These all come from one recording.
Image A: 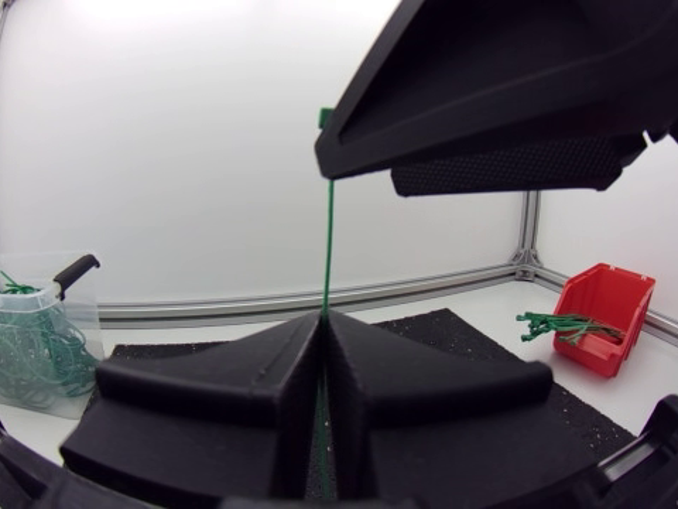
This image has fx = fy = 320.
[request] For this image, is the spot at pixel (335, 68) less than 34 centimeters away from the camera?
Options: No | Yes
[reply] No
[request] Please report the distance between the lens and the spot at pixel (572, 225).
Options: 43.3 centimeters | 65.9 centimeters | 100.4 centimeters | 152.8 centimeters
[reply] 65.9 centimeters
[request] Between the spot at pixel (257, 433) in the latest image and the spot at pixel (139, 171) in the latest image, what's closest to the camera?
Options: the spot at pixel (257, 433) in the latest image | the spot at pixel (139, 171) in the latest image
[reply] the spot at pixel (257, 433) in the latest image
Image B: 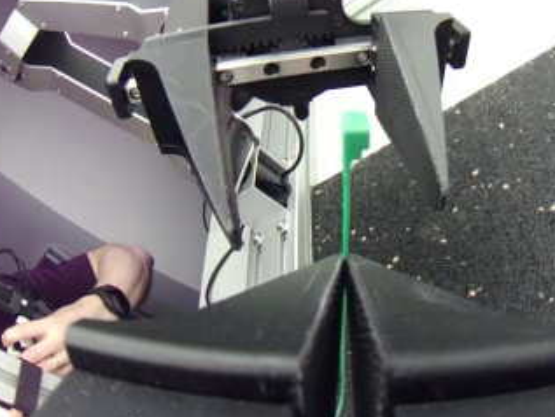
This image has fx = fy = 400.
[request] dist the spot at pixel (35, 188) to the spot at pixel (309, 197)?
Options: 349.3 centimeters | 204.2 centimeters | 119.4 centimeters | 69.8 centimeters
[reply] 119.4 centimeters
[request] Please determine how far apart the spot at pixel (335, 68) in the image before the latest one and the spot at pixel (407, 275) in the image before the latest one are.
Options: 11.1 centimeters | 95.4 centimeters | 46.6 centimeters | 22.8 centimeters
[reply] 46.6 centimeters
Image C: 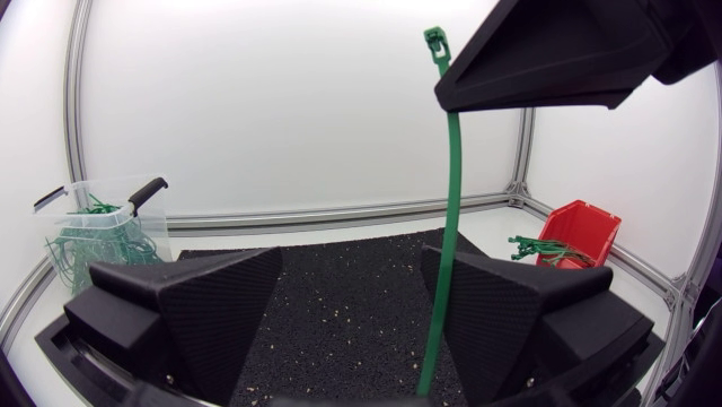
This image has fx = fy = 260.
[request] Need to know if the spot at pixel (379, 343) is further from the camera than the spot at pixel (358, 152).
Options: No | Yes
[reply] No
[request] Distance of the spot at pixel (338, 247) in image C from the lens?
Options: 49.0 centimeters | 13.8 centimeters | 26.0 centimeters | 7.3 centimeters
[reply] 49.0 centimeters
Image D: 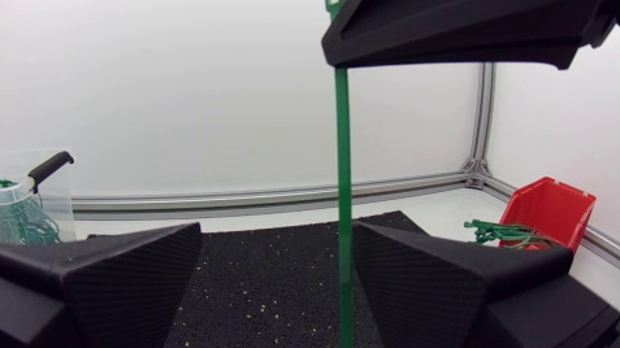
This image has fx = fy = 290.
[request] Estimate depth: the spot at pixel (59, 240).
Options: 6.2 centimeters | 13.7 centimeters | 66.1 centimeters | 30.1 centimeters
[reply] 30.1 centimeters
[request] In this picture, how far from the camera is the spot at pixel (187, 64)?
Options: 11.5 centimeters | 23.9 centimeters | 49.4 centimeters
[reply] 49.4 centimeters
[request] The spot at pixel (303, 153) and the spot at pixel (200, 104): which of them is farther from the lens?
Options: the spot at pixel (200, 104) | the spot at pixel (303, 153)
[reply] the spot at pixel (303, 153)
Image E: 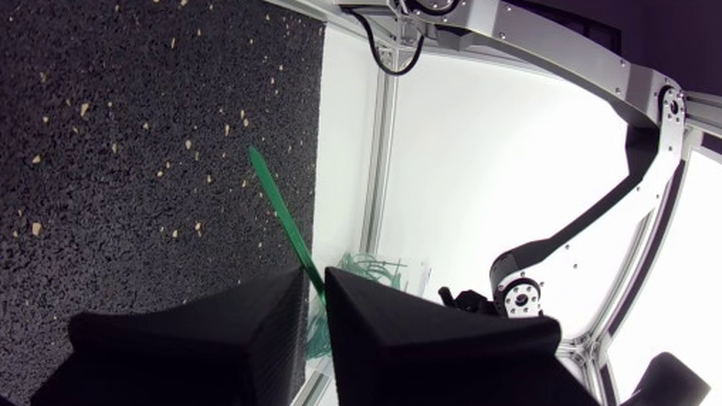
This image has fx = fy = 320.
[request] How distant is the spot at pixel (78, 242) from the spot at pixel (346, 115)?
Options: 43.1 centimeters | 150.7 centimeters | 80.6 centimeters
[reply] 43.1 centimeters
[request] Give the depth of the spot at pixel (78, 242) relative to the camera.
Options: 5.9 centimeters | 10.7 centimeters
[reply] 10.7 centimeters
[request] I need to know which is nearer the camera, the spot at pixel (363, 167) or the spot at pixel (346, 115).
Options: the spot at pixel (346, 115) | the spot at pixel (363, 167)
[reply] the spot at pixel (346, 115)
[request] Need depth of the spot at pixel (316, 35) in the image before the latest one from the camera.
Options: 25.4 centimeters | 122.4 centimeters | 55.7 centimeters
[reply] 55.7 centimeters
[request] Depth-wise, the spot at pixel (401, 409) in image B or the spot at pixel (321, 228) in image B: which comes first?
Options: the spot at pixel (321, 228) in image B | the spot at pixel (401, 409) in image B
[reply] the spot at pixel (401, 409) in image B
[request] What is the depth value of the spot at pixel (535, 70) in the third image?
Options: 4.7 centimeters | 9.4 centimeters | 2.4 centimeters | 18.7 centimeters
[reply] 4.7 centimeters
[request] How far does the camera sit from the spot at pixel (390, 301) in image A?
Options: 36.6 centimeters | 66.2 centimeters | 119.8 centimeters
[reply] 66.2 centimeters
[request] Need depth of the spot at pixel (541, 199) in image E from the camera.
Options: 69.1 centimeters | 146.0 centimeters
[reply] 69.1 centimeters
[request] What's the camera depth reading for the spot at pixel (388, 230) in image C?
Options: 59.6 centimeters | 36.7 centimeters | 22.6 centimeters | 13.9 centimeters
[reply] 59.6 centimeters
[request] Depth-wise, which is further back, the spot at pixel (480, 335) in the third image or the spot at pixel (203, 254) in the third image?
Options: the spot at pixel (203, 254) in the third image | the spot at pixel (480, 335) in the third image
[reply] the spot at pixel (203, 254) in the third image
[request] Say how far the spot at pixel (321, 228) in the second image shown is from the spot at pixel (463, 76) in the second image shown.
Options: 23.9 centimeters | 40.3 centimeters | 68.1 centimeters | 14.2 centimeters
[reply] 23.9 centimeters
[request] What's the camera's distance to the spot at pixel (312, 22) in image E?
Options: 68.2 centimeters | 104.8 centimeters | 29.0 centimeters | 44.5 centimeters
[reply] 29.0 centimeters
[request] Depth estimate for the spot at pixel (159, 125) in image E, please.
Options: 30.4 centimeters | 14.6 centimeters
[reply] 14.6 centimeters
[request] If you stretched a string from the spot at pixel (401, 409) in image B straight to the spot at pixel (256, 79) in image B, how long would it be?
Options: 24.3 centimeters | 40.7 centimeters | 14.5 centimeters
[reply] 14.5 centimeters
